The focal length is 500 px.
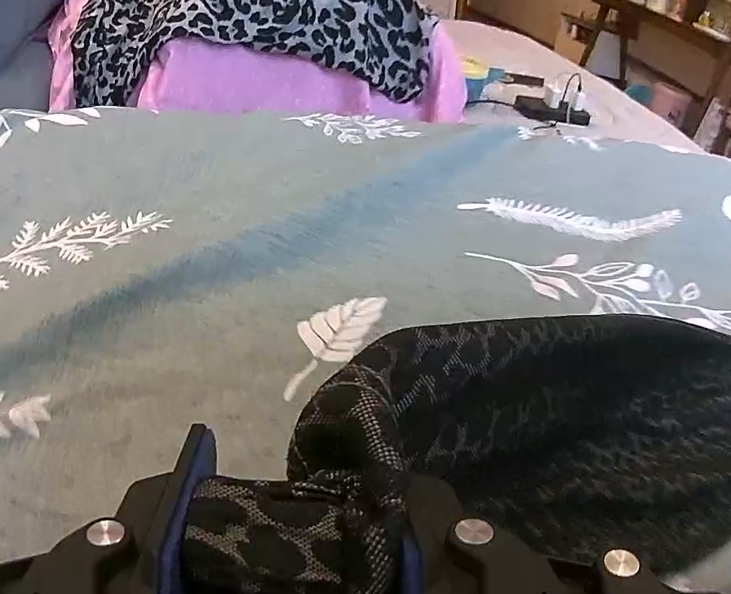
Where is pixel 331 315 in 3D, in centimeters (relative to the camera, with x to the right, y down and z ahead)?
(-2.2, 1.2, 32.4)

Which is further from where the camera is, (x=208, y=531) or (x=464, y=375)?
(x=464, y=375)

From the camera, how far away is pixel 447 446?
146 millimetres

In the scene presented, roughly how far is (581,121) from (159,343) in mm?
1291

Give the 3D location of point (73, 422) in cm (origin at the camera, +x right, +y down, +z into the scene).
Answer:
(-15.1, 6.6, 22.5)

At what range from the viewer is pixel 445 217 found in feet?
1.441

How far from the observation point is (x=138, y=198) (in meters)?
0.376

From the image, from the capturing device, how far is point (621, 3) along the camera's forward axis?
246.9 cm

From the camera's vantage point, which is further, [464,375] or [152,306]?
[152,306]

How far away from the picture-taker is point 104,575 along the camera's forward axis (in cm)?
6.1

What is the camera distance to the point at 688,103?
7.543 ft

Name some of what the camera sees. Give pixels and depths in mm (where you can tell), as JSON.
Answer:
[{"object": "dark patterned pants", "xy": [623, 415]}, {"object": "teal leaf-print duvet", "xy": [215, 260], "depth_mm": 333}]

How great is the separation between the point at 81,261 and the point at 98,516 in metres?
0.194

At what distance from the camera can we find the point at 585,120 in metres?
1.229

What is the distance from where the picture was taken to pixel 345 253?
37.3 cm

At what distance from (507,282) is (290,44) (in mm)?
587

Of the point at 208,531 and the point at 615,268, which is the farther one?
the point at 615,268

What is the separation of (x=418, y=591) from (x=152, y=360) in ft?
0.780
